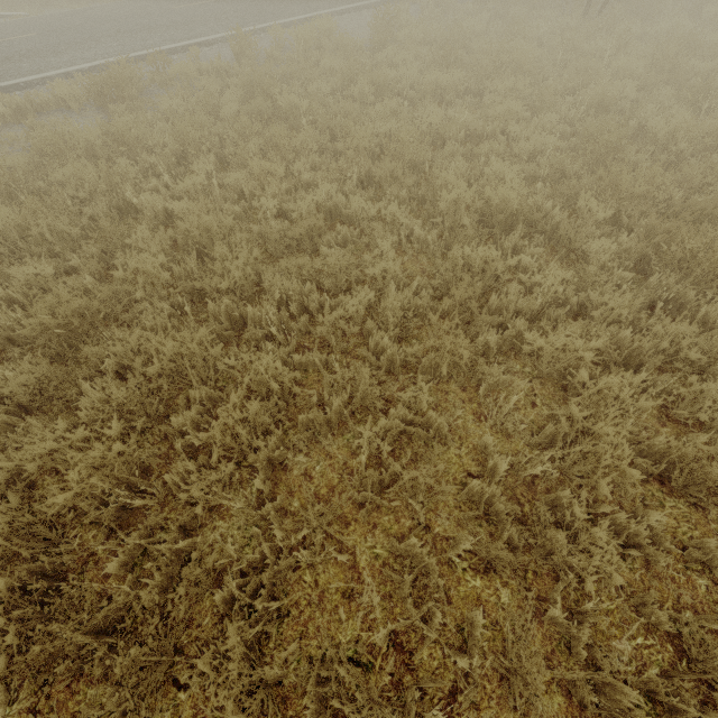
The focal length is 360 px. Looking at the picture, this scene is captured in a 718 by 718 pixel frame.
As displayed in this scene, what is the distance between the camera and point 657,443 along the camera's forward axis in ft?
9.06

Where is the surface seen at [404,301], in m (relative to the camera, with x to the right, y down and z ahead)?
(0.48, -0.61, 3.78)

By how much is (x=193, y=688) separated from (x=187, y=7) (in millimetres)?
17284

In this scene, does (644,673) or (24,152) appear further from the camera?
(24,152)

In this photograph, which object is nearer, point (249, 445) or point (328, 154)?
point (249, 445)

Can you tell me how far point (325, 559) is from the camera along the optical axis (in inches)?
106

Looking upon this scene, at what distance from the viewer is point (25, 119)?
738cm

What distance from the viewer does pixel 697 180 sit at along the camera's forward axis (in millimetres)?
4711

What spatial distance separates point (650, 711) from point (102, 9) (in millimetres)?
20262

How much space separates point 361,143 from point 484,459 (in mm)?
5003

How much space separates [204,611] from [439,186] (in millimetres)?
5364

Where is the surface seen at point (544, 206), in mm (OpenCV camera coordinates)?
(2447, -2003, 4730)

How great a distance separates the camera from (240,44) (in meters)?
8.62

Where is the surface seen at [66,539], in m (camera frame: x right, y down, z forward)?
(-2.24, 1.38, 2.75)

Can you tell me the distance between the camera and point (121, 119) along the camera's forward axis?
20.7 ft

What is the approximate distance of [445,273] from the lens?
13.0 ft

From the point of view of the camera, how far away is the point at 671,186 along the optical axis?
15.3 feet

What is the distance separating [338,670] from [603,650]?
172cm

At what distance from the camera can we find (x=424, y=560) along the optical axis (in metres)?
2.44

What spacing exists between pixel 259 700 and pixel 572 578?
209cm

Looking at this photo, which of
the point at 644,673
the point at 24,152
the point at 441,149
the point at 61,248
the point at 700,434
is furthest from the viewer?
the point at 24,152

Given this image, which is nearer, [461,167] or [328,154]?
[461,167]

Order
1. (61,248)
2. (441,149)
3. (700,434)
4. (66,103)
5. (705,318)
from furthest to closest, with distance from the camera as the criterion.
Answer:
1. (66,103)
2. (441,149)
3. (61,248)
4. (705,318)
5. (700,434)
